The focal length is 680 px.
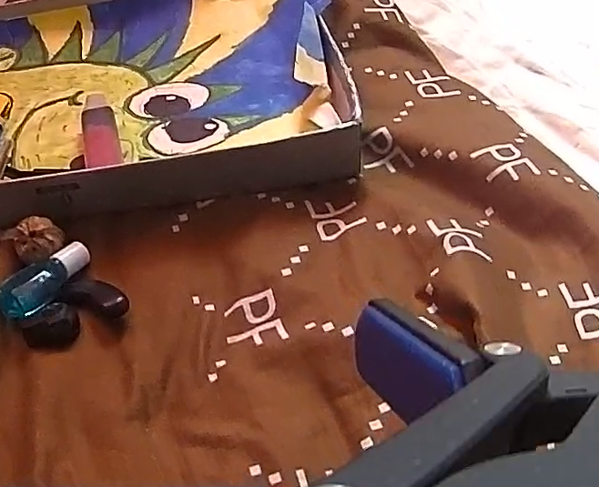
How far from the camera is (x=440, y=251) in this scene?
32.7 centimetres

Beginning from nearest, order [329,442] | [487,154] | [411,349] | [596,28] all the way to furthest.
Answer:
1. [411,349]
2. [329,442]
3. [487,154]
4. [596,28]

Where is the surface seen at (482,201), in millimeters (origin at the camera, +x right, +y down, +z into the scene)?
(101, -21, 364)

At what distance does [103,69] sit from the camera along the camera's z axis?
0.501 metres

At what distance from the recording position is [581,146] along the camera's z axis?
0.419 meters

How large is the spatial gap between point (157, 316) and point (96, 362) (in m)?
0.038

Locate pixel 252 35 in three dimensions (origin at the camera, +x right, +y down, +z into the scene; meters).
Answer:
(-0.033, -0.158, 0.502)

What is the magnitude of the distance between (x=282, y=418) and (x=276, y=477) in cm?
3.0

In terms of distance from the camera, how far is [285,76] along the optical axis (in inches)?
18.27

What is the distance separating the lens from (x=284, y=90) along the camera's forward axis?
455 mm

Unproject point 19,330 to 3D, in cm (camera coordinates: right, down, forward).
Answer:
(-13.7, 4.6, 31.8)

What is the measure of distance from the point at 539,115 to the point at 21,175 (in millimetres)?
350

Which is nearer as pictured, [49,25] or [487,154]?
[487,154]

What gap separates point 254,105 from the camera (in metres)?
0.451

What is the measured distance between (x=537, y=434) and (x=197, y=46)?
1.523ft

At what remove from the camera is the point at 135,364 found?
12.03 inches

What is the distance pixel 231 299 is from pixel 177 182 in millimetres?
80

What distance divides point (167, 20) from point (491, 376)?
507mm

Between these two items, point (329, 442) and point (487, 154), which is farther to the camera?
point (487, 154)

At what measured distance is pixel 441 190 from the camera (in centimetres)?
38.0

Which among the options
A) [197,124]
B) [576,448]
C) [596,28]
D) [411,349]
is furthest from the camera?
[596,28]

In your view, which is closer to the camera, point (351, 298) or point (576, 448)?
point (576, 448)

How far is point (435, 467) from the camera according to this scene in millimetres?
72
